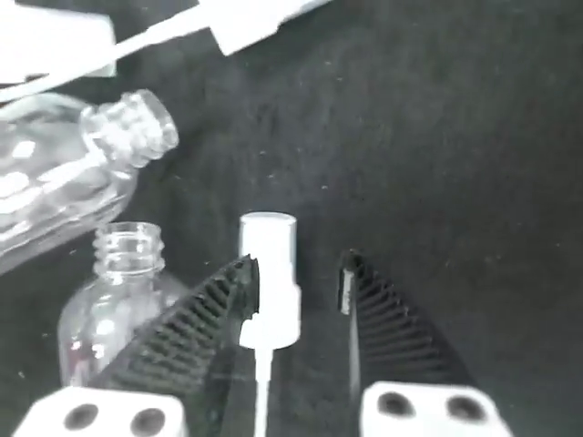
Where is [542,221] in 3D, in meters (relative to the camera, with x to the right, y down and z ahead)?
(0.089, 0.001, 0.150)

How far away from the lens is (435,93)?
137 mm

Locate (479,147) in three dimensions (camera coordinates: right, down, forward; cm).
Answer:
(6.3, -2.5, 14.3)

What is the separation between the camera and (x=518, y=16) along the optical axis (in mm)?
130

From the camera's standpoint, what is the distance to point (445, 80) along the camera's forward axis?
0.14 meters

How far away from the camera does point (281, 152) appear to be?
0.15 meters

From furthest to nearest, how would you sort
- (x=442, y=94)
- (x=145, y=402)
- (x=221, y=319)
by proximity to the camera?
(x=442, y=94)
(x=221, y=319)
(x=145, y=402)

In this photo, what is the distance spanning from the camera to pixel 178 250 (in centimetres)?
15.6

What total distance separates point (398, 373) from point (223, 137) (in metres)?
0.10

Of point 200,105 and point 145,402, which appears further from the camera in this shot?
point 200,105

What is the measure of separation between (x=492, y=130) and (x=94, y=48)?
0.439ft

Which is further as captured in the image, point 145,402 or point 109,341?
point 109,341

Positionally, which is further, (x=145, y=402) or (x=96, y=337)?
(x=96, y=337)

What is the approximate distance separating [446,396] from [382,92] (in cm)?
9.7

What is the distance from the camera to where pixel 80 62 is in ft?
0.43

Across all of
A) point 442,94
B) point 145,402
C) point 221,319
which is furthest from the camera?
point 442,94

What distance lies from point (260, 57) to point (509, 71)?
3.22 inches

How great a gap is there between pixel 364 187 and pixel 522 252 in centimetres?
6.4

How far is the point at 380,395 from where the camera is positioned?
7.9 cm

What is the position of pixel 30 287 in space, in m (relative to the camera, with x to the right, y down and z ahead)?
(-0.105, 0.027, 0.161)

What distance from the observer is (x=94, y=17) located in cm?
13.0

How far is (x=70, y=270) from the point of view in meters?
0.16
